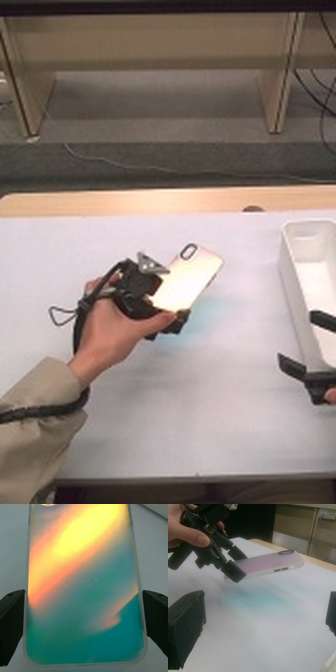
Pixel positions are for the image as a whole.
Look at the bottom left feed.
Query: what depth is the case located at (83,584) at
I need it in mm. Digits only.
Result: 85
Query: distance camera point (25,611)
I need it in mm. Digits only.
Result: 84
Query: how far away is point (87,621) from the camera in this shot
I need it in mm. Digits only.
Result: 81
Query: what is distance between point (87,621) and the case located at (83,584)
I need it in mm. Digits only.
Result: 20
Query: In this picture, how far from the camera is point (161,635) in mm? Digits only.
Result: 77
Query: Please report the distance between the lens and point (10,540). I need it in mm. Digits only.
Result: 199
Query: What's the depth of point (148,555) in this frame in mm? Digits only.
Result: 210
